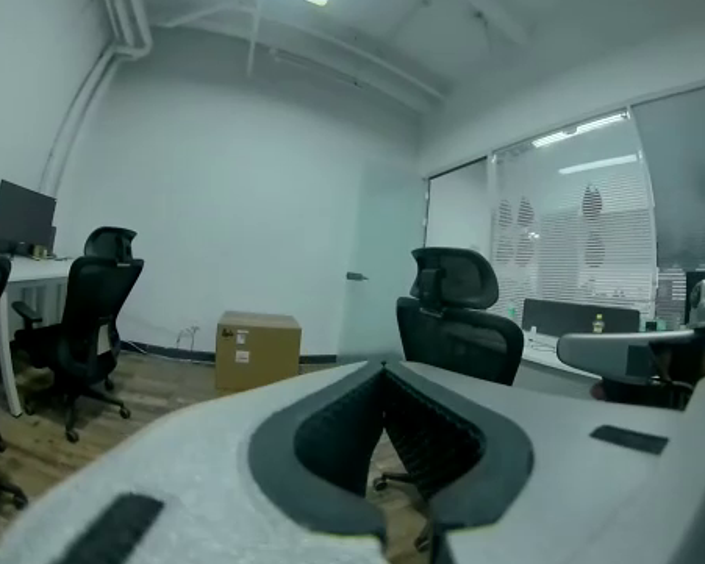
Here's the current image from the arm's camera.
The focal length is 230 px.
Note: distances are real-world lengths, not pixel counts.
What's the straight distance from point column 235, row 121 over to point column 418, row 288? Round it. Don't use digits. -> two hundred forty-seven centimetres
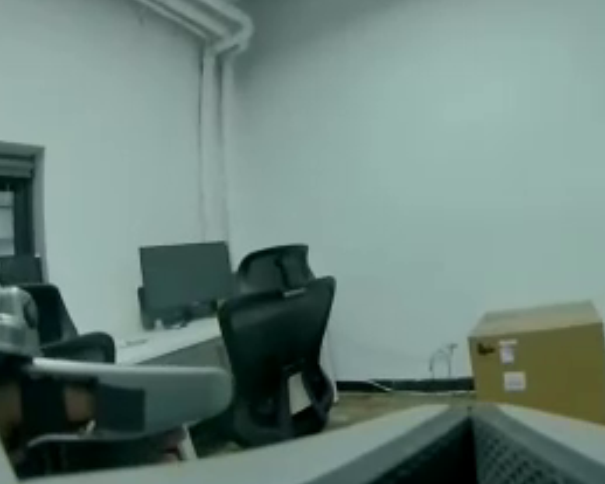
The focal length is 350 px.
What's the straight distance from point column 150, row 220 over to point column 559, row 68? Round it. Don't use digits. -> two hundred seventy-seven centimetres
